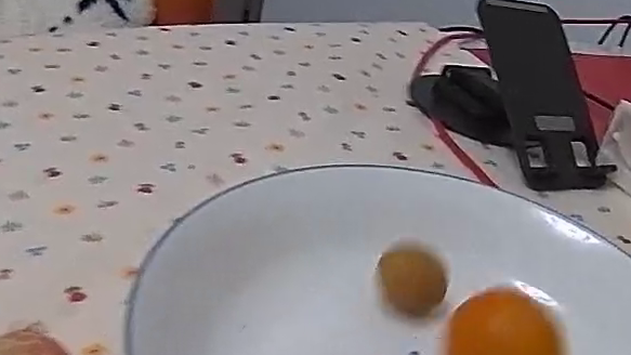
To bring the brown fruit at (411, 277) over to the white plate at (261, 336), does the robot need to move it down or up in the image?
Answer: down
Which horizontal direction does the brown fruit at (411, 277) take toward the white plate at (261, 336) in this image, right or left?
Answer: left
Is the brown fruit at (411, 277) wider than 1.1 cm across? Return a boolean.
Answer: true
